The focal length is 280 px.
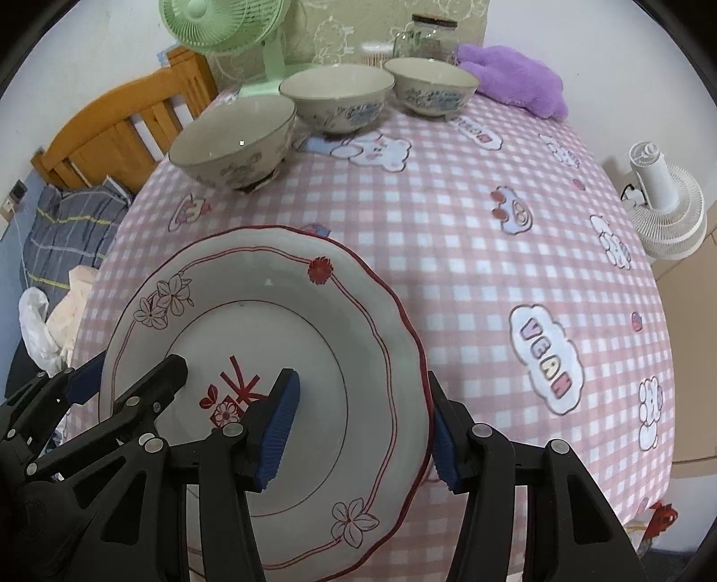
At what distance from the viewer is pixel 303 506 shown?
98 mm

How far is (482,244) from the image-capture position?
0.22 metres

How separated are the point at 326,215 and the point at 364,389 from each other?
0.546 ft

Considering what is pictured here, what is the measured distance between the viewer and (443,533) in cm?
13.1

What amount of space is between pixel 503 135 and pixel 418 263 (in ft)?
0.88

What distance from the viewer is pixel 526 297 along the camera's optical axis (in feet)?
0.64

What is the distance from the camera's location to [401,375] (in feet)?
0.33

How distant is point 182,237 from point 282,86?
19.8 centimetres

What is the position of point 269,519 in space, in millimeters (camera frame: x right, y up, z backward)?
(-40, -98, -94)

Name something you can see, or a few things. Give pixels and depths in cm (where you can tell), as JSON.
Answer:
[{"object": "glass jar", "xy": [426, 33]}, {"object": "pink checked tablecloth", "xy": [471, 233], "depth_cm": 22.0}, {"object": "purple plush", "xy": [515, 78]}, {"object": "white fan", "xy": [663, 210]}]

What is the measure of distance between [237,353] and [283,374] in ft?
0.12

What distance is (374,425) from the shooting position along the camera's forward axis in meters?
0.10

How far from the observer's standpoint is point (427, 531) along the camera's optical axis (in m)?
0.13

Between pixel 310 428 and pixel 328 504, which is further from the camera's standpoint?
pixel 310 428

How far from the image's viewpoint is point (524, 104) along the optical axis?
32.4cm

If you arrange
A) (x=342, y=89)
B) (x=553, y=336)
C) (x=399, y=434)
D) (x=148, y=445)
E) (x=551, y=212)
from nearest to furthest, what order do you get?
(x=148, y=445) < (x=399, y=434) < (x=553, y=336) < (x=551, y=212) < (x=342, y=89)

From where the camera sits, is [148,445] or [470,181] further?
[470,181]

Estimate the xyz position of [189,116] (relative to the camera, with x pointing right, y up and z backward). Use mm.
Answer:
(-411, 470, -464)
